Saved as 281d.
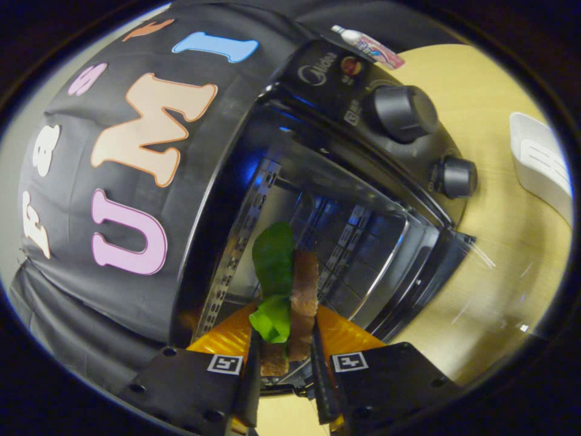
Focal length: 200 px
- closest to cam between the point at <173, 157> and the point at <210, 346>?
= point at <210, 346>
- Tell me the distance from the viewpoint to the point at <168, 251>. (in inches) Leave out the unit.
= 21.4
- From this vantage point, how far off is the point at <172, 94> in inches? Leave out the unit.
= 15.6
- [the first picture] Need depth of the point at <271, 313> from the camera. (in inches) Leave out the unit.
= 3.8
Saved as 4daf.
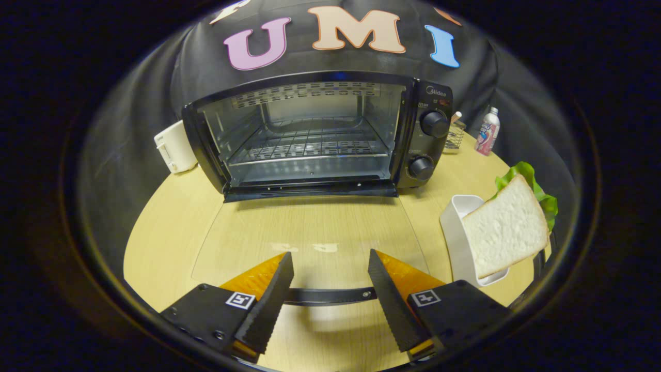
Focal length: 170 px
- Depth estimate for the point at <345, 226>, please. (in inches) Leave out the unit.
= 8.6
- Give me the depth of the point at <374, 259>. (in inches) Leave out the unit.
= 5.2
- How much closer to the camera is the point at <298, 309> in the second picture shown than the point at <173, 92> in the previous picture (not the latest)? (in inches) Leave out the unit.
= 10.6
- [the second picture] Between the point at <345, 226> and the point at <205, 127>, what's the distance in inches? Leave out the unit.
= 9.7
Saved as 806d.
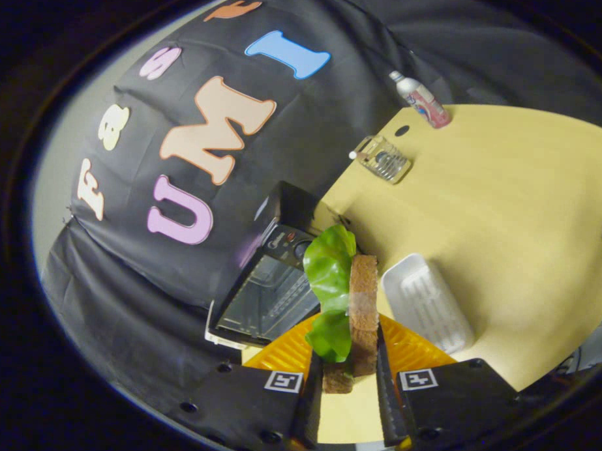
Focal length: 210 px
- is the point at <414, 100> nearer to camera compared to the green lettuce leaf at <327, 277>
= No.
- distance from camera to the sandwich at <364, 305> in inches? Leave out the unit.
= 4.1
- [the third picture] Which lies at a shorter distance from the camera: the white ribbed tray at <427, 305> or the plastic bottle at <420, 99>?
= white ribbed tray
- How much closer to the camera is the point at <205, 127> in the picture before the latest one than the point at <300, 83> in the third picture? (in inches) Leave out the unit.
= 16.2
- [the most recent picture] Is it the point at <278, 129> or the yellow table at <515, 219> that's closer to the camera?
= yellow table at <515, 219>
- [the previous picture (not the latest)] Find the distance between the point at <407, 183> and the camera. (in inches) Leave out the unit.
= 9.2
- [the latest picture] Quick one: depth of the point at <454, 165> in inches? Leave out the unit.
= 11.5
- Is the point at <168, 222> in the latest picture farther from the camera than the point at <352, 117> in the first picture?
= Yes.
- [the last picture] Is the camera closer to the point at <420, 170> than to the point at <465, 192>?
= No.
